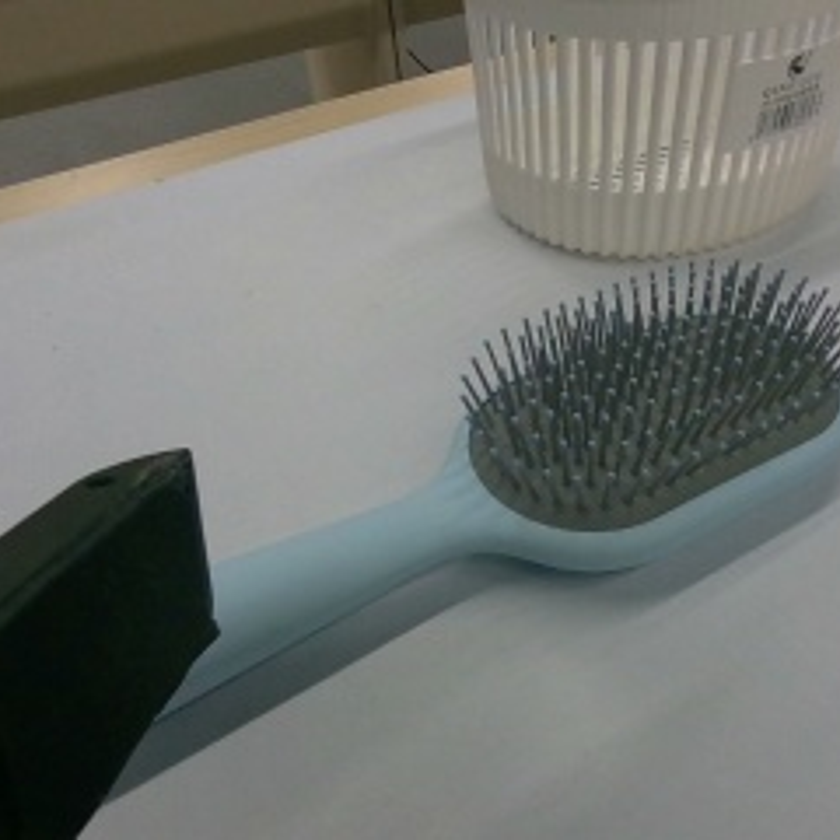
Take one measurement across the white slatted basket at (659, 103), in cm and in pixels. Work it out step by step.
Real size ≈ 13.3 cm
Opposite edges: (481, 129), (838, 129)
Apparent size = 838 − 481 = 357 px
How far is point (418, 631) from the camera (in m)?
0.187
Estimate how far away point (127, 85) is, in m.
1.477
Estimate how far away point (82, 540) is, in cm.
6.8
